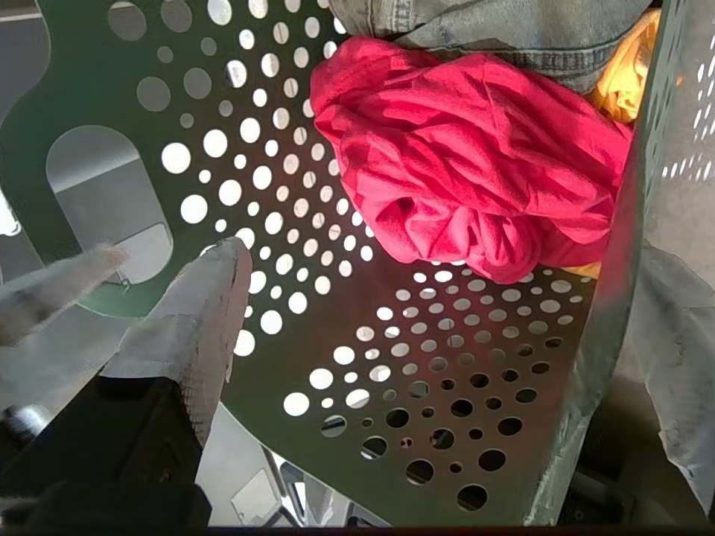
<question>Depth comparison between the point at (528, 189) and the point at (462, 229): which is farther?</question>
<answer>The point at (462, 229).</answer>
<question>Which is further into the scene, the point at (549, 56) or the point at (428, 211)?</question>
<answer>The point at (428, 211).</answer>
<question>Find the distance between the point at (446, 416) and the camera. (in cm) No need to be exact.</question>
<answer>Roughly 36 cm.</answer>
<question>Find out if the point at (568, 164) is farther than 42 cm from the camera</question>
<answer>No.</answer>
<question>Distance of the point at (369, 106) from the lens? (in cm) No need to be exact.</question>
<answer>Roughly 33 cm.</answer>
